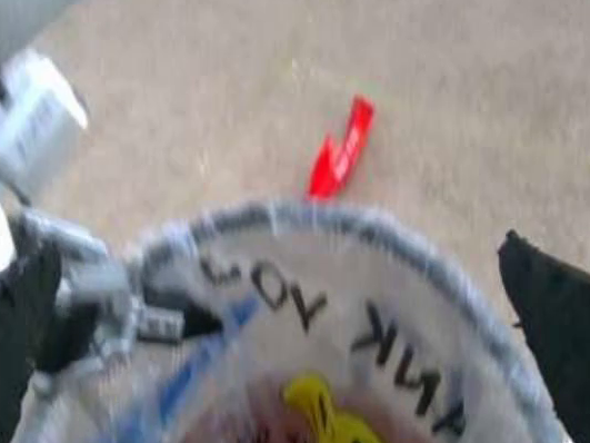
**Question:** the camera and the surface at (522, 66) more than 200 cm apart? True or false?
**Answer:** False

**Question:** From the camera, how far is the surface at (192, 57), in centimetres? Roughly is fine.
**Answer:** 113

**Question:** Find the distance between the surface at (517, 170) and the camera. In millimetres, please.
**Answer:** 914

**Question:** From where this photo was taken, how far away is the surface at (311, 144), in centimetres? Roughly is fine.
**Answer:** 96

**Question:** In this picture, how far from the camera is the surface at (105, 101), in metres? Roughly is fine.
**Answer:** 1.05

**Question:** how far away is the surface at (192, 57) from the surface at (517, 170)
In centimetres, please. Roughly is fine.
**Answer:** 64

